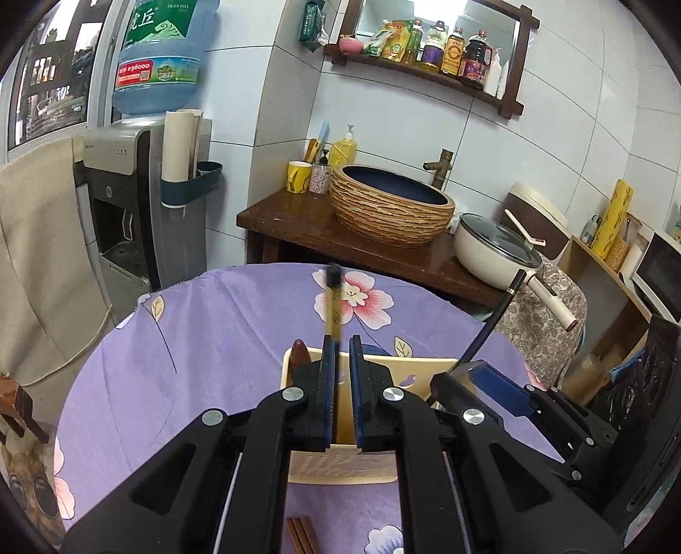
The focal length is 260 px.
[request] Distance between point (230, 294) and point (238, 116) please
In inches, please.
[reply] 20.3 inches.
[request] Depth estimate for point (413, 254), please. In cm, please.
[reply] 68.5 centimetres.
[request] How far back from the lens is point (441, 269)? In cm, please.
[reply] 65.7 centimetres.
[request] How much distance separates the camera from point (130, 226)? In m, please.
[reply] 0.527 metres.
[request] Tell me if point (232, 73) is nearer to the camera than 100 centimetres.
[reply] Yes.
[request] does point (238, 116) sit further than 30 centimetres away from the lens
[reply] Yes.
